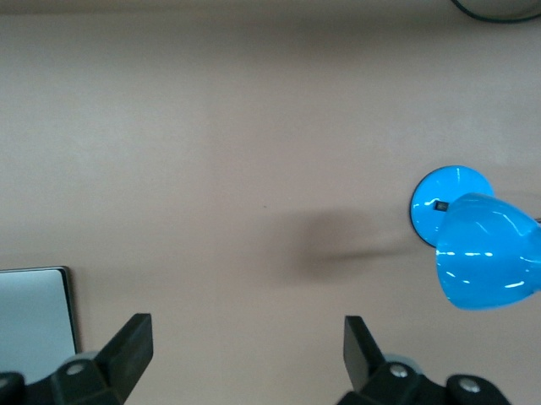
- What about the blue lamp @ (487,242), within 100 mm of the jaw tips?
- No.
